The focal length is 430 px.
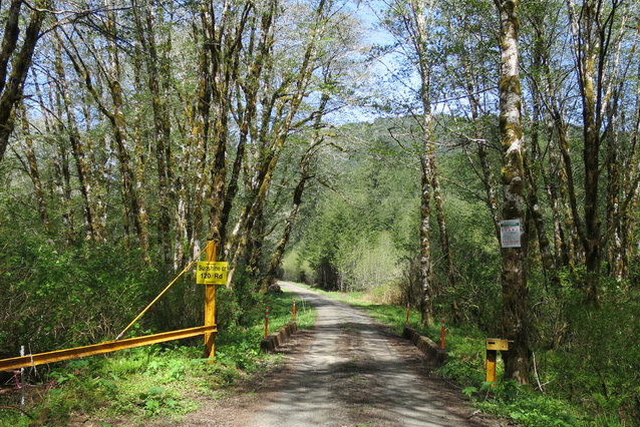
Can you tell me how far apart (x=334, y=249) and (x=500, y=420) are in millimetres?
45898

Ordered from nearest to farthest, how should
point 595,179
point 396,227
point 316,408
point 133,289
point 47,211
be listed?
point 316,408, point 133,289, point 595,179, point 47,211, point 396,227

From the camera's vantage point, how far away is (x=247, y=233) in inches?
585

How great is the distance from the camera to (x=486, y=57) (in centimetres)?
1331

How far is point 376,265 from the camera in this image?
139ft

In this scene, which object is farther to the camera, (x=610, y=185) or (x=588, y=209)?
(x=610, y=185)

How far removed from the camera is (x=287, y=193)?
22583 mm

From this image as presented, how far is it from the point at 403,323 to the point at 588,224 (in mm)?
9038

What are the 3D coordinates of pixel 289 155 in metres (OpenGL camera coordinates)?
(-1.44, 2.70, -20.30)

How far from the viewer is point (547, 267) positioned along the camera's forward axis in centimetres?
1171

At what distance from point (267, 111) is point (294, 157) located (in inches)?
245

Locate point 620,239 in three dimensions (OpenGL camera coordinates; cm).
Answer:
(1173, -101, -1657)

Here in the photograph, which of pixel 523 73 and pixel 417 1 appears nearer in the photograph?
pixel 523 73

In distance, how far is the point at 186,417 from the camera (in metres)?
5.37

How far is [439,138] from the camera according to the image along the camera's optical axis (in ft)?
45.9

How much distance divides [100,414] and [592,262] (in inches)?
392

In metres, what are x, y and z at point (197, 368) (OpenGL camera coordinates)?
(-2.11, -2.66, -7.20)

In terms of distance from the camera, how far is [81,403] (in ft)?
17.0

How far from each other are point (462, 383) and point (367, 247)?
37874 mm

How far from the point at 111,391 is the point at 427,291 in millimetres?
11426

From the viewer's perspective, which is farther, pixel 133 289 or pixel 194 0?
pixel 194 0

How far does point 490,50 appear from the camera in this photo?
12.9 metres

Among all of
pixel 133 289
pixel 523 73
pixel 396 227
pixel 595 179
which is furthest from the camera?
pixel 396 227
